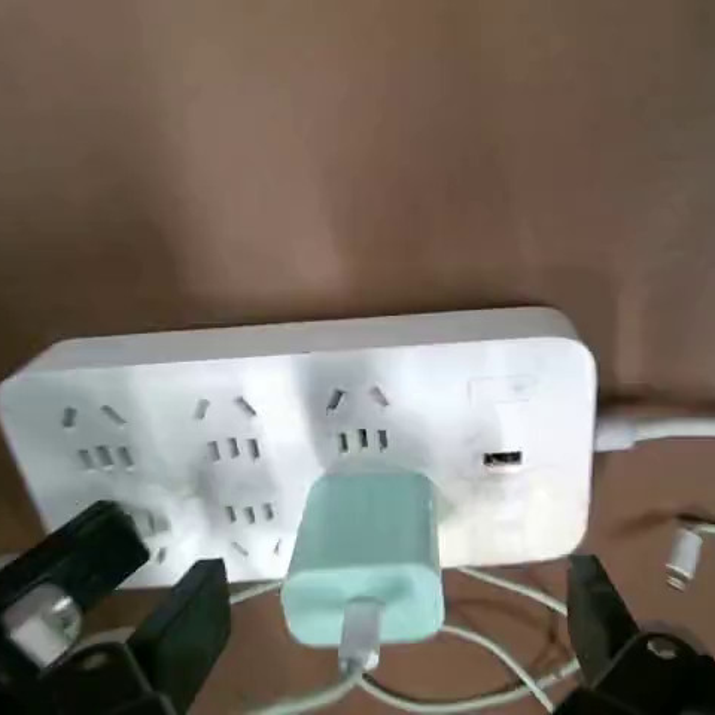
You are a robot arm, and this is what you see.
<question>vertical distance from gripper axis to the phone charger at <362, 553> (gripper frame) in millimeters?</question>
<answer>3 mm up.</answer>
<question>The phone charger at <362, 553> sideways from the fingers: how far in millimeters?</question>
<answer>11 mm left.</answer>
